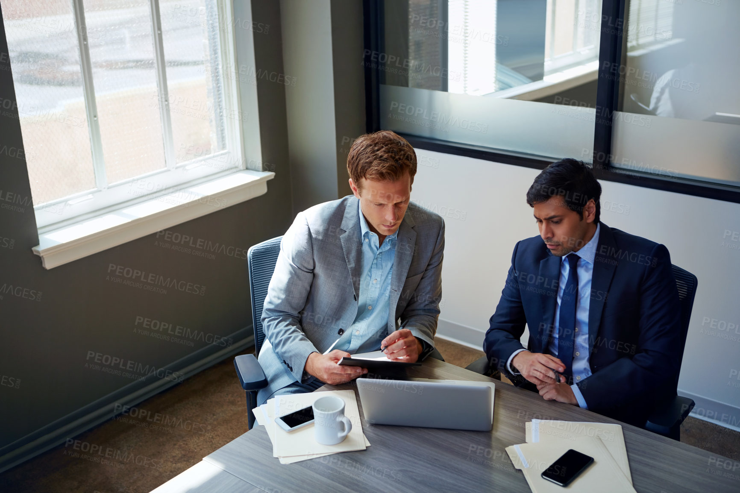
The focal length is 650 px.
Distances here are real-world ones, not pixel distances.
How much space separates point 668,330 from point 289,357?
1.20 m

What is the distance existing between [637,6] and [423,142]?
4.24ft

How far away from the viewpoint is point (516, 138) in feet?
11.1

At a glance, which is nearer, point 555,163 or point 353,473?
point 353,473

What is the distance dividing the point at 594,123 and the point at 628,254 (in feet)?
4.06

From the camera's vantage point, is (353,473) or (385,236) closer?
(353,473)

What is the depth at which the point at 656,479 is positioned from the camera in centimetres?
154

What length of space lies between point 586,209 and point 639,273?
26 centimetres

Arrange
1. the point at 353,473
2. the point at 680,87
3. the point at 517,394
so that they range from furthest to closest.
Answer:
the point at 680,87 → the point at 517,394 → the point at 353,473

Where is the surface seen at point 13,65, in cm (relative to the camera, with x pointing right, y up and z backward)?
(-147, 75, -267)

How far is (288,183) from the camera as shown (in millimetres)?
3904

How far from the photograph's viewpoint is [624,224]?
123 inches

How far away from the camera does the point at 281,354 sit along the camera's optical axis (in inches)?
84.1

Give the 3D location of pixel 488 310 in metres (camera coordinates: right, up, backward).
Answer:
(0.68, -0.36, -3.69)

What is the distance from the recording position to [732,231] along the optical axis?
282cm

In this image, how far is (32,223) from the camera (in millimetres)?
2725

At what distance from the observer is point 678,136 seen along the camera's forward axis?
2881 mm

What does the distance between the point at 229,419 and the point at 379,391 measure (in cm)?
172

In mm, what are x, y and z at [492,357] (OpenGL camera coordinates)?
(413, -373, -2180)

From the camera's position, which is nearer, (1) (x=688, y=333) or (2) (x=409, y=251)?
(2) (x=409, y=251)

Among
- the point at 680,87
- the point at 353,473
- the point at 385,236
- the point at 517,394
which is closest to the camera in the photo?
the point at 353,473

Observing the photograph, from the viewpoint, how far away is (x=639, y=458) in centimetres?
162

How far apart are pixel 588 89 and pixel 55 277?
101 inches
